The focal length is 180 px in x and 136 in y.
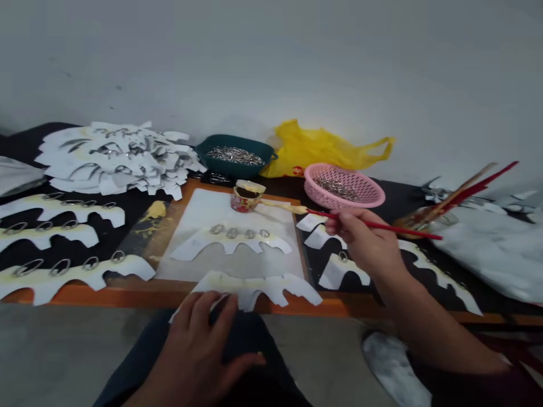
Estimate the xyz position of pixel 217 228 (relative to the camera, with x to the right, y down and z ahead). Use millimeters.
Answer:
(-117, 71, 365)

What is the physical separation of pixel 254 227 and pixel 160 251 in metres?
0.194

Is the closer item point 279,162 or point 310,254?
point 310,254

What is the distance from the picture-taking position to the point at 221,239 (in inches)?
13.70

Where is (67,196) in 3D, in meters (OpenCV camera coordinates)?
(-0.432, -0.021, 0.321)

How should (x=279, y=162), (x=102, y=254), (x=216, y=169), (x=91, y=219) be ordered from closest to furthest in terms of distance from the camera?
(x=102, y=254), (x=91, y=219), (x=216, y=169), (x=279, y=162)

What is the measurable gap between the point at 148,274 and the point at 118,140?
14.05 inches

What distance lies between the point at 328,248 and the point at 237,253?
20.7 cm

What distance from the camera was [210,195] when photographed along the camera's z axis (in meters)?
0.431

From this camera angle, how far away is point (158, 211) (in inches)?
13.60

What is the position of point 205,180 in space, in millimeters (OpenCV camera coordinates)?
(-186, -85, 477)

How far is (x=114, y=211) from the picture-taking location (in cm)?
31.5

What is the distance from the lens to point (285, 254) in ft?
1.212

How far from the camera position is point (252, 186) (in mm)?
360

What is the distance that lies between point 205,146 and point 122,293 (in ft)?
1.565

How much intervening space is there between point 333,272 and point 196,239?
0.941 ft

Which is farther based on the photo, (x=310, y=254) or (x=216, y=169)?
(x=216, y=169)

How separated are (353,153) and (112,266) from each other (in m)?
0.653

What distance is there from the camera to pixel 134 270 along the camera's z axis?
0.839 feet

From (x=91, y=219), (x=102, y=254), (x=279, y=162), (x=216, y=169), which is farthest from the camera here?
(x=279, y=162)

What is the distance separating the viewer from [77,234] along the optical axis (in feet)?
0.871

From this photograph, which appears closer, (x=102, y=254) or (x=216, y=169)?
(x=102, y=254)

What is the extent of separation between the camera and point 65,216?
28.2 cm
